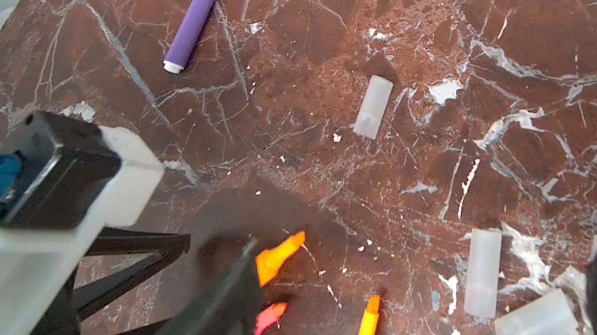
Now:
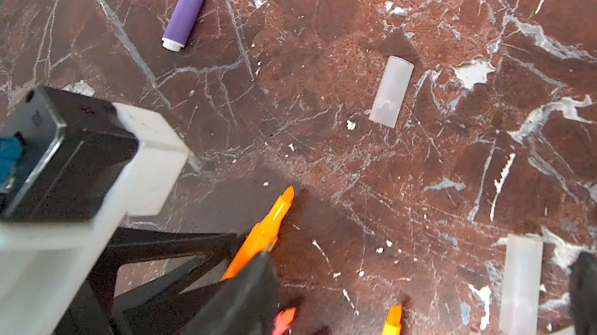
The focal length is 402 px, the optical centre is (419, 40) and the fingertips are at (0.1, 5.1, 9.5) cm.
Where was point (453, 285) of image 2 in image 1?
[425, 276]
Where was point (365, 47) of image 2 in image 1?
[350, 68]
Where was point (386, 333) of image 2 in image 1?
[366, 320]
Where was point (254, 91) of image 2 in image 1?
[249, 109]
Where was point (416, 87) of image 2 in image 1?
[395, 102]
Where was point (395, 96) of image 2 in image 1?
[376, 111]
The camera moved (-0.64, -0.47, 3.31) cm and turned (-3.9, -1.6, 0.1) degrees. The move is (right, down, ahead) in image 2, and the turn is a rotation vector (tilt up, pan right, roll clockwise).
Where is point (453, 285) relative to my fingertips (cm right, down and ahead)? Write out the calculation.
In image 1: (425, 276)
Lens distortion: small
With the camera's turn undone = (425, 276) rotated by (3.9, 1.6, -0.1) degrees = (436, 241)
Shift in y = 241 - 285 = -44 px
Pixels from centre = 241 - 40 = 201 px
Depth = (focal length · move down - pixels from centre · move ahead) / shift = (402 · (-0.47) - 201 · 3.31) / (-44) = (-188.94 - 665.31) / (-44) = -854.25 / (-44) = 19.4 cm
Right of the camera ≈ 1.7 cm
Down from the camera ≈ 11.1 cm
Offset = (right, down, depth) - fingertips = (1.7, 11.1, 19.4) - (0.1, 5.1, 9.5) = (1.6, 6.0, 9.9) cm
Between the fingers? no
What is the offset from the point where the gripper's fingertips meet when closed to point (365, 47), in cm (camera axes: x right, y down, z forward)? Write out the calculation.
In image 1: (350, 68)
Lens distortion: small
With the camera's turn undone = (350, 68) rotated by (3.9, 1.6, -0.1) degrees = (362, 41)
Shift in y = 41 - 47 = -6 px, too small to triangulate
Depth ≈ 25.2 cm
Right of the camera = (x - centre x) · depth / focal length = (365 - 419) · 25.2 / 402 = -3.4 cm
Down from the camera = (y - centre y) · depth / focal length = (47 - 40) · 25.2 / 402 = 0.4 cm
Offset = (right, down, depth) - fingertips = (-3.4, 0.4, 25.2) - (0.1, 5.1, 9.5) = (-3.5, -4.7, 15.7) cm
Between the fingers? no
